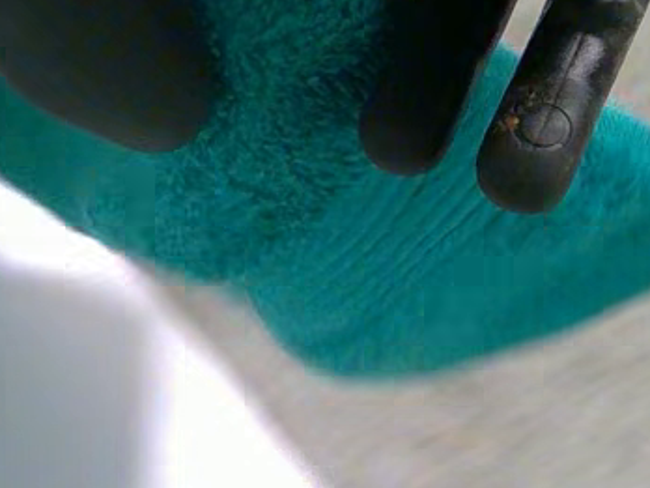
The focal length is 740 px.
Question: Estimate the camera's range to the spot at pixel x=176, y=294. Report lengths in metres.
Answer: Approximately 0.671 m.

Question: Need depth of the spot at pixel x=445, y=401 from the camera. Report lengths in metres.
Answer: Somewhere near 0.638 m.

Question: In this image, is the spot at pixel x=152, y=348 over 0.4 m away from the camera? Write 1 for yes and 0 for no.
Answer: 1

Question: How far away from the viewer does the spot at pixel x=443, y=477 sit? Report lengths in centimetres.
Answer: It's about 64.6 cm away.

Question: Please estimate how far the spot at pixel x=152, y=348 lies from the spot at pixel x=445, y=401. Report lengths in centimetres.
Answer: Straight line: 25.0 cm.

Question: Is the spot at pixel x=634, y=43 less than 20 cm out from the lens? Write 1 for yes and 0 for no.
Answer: 0

